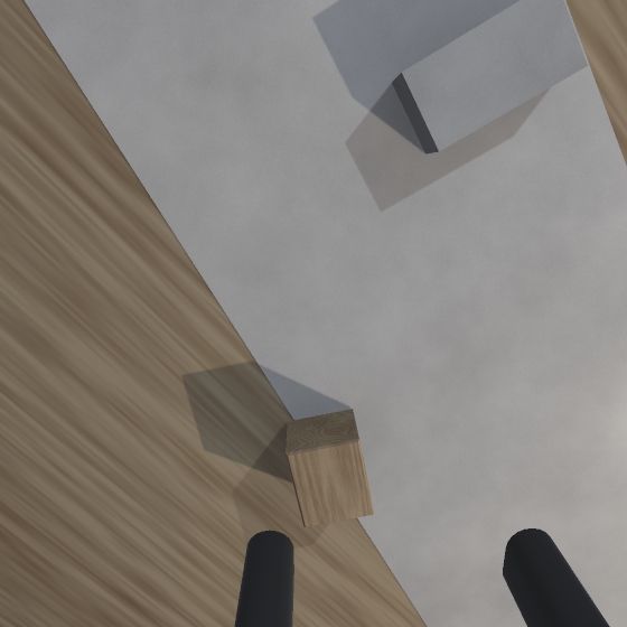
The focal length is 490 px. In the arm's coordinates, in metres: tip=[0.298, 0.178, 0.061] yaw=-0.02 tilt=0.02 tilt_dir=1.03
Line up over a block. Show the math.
Block: pixel (328, 468)
Where the gripper would land: (347, 354)
Error right in the picture ≈ -0.011 m
Error up in the picture ≈ -0.048 m
Picture right, in the arm's axes = (cos(yaw), sin(yaw)) = (cos(-0.02), sin(-0.02)) = (1.000, -0.020)
Picture up, in the arm's axes = (-sin(yaw), cos(yaw)) = (0.020, 1.000)
Move = error right · picture right + error up · picture up = -0.011 · (1.000, -0.020) + (-0.048) · (0.020, 1.000) = (-0.012, -0.048) m
Target = tip + move = (0.298, 0.178) + (-0.012, -0.048) = (0.286, 0.130) m
Length of the move = √((-0.012)² + (-0.048)²) = 0.049 m
Lined up before the move (within 0.02 m)? 0.049 ≥ 0.02, so no
